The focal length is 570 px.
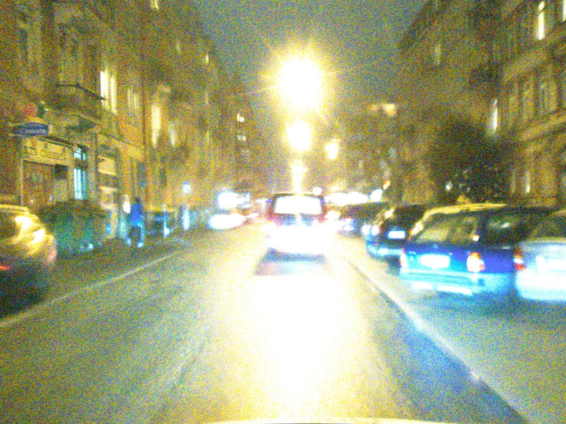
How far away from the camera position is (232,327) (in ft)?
24.1

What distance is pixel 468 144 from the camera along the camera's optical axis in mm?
30476

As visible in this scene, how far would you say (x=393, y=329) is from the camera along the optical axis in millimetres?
7315

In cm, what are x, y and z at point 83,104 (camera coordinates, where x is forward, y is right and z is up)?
(2006, -689, 354)

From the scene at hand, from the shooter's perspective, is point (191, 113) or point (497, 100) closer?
point (497, 100)

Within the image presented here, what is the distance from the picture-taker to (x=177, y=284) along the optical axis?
37.4 ft

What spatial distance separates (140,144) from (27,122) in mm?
12628

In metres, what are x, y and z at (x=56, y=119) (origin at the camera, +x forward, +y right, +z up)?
(19.60, -7.62, 2.96)

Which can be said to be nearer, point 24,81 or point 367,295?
point 367,295

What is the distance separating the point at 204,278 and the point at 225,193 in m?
49.2

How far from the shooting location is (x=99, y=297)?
974 cm

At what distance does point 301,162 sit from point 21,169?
49.1 metres

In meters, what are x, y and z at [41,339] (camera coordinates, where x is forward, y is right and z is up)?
(6.74, -2.78, -1.40)

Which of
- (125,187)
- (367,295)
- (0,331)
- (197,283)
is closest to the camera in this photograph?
(0,331)

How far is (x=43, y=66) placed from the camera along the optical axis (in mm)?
18563

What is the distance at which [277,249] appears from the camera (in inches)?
662

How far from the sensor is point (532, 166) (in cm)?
2842

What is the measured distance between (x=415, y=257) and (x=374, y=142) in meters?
43.2

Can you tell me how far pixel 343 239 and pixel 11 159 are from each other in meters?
16.4

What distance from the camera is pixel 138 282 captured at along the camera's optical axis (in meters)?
11.5

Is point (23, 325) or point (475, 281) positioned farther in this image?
point (475, 281)

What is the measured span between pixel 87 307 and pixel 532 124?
25441mm

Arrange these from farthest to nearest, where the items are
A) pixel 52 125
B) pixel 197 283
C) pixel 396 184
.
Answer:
pixel 396 184, pixel 52 125, pixel 197 283
